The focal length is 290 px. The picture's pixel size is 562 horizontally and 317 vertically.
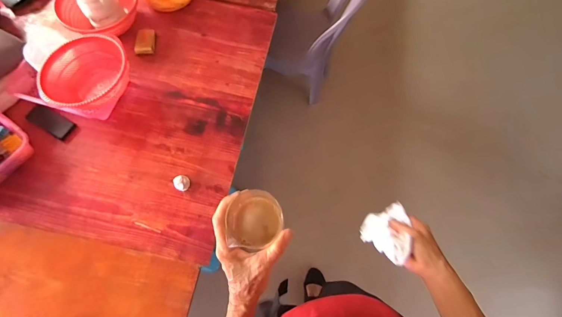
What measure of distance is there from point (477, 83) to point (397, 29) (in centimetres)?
50.2

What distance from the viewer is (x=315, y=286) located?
1171mm

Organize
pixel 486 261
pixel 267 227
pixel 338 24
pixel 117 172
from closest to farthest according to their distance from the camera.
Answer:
pixel 267 227, pixel 117 172, pixel 338 24, pixel 486 261

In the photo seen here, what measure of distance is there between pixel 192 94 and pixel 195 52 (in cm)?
17.2

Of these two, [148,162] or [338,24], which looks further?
[338,24]

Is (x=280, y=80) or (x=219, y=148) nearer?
(x=219, y=148)

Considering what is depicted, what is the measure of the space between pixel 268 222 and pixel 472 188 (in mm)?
1455

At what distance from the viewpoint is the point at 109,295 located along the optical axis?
0.742 meters

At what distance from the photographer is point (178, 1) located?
102.9cm

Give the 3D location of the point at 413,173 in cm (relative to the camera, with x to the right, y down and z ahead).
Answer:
(73.9, 8.4, 163.8)

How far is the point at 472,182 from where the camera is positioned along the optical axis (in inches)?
57.82

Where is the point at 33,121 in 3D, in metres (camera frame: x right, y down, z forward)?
(-0.752, -0.113, 0.893)

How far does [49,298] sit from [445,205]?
1.692 meters

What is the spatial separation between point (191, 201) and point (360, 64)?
1.218 metres

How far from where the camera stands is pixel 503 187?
4.521 ft

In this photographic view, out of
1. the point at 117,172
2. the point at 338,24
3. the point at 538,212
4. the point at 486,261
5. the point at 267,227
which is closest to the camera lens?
the point at 267,227

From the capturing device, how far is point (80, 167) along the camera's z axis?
86.4 centimetres

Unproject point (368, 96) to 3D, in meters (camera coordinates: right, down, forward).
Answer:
(0.495, -0.350, 1.656)

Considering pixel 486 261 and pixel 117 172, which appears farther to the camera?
pixel 486 261

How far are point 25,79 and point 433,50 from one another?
1654 mm

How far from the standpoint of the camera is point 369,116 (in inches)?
66.15

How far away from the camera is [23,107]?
0.886 metres

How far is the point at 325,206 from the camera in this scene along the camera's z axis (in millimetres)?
1776
